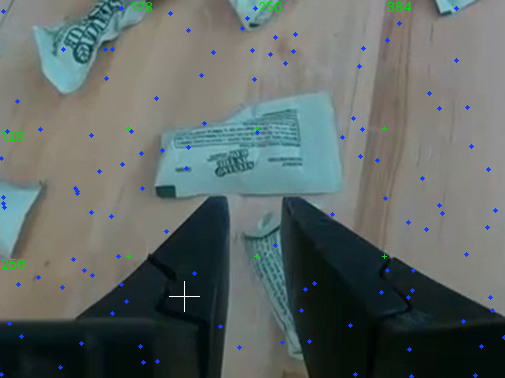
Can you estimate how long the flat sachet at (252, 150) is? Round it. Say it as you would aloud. Six centimetres.
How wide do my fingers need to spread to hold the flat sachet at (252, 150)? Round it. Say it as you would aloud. Three centimetres.
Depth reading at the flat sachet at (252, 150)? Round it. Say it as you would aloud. Sixteen centimetres.
